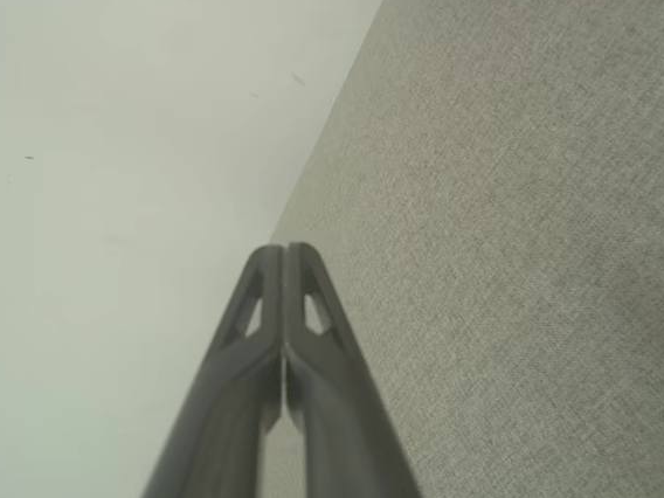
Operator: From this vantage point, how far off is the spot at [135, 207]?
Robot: 65.9 cm
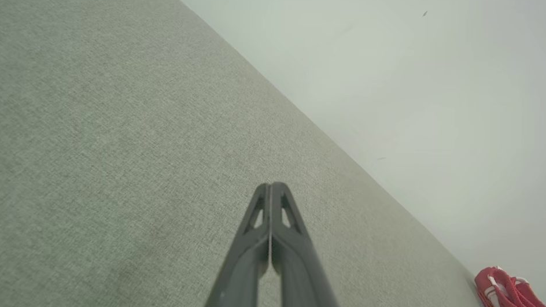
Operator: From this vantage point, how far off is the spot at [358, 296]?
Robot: 25.1 cm
